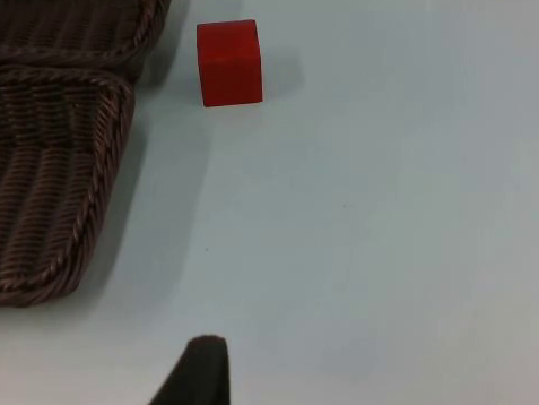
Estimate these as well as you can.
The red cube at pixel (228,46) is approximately 48 mm in width.
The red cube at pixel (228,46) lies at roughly 546 mm from the camera.
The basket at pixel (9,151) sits 535 mm from the camera.
